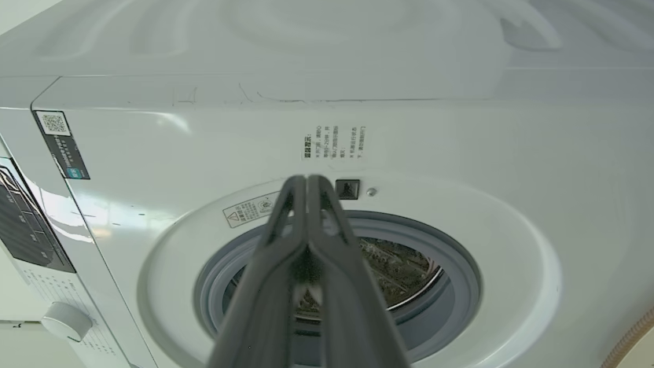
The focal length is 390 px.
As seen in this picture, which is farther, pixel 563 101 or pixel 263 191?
pixel 263 191

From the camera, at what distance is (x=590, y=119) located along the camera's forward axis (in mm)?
308

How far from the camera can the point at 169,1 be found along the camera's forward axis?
0.505m

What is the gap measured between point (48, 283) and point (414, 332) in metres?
0.489

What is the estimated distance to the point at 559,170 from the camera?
13.34 inches

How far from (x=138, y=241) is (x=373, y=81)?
0.268 metres

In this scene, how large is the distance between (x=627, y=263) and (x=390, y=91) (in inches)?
13.29

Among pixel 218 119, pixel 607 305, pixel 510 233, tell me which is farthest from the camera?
pixel 607 305

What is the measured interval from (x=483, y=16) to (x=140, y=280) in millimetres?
505

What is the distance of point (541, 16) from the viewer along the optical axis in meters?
0.475

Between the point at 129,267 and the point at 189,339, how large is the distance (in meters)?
0.179

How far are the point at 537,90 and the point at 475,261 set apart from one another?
21.3 centimetres

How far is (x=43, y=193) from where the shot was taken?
331 mm

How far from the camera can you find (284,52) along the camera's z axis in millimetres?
362

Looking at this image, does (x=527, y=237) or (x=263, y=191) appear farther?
(x=527, y=237)

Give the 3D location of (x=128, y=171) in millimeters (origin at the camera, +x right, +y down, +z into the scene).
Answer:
(-167, -11, 315)

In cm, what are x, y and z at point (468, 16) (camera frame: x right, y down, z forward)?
(17.1, -20.3, 46.7)

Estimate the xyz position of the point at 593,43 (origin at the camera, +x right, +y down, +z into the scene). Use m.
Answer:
(0.272, -0.144, 0.399)

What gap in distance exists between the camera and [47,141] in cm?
29.5

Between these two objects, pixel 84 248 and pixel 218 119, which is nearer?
pixel 218 119

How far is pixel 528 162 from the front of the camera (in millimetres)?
331

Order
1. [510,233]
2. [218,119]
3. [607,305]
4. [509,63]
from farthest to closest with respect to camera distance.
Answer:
[607,305] > [510,233] > [509,63] > [218,119]

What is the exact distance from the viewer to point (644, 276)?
443mm
